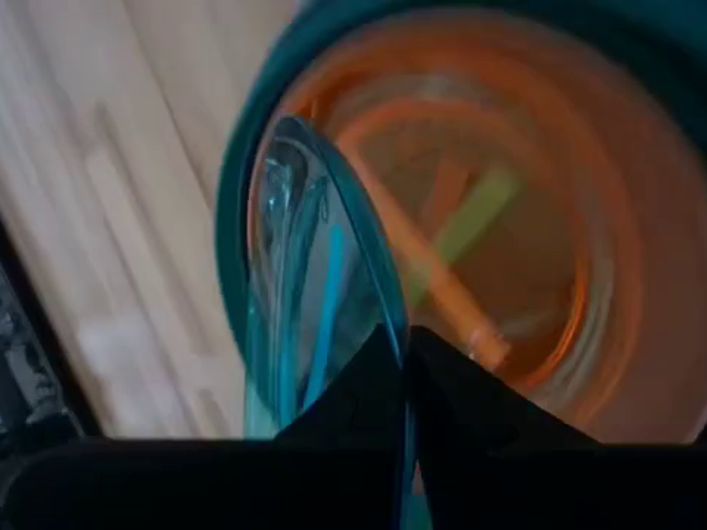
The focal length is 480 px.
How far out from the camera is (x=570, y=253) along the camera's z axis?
0.491ft

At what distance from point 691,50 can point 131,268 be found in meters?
0.345

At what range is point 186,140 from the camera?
27.7cm

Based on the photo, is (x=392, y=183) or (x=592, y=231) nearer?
(x=592, y=231)

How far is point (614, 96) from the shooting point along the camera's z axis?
0.134m

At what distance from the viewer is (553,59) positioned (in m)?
0.139

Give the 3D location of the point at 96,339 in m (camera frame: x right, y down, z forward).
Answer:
(-0.223, 0.065, 0.418)

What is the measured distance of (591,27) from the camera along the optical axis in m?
0.134

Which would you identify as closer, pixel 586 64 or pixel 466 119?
pixel 586 64

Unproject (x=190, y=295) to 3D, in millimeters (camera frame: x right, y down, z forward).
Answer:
(-108, 20, 318)

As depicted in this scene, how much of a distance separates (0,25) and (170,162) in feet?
0.649

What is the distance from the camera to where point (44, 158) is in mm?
378

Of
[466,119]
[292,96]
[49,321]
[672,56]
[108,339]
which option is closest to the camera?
[672,56]

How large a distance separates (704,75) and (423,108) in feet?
0.262

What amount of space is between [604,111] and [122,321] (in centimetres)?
36.6

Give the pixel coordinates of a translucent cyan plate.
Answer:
(311, 280)

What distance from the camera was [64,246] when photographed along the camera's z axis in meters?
0.402

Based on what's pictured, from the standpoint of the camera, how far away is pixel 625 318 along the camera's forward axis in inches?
5.69
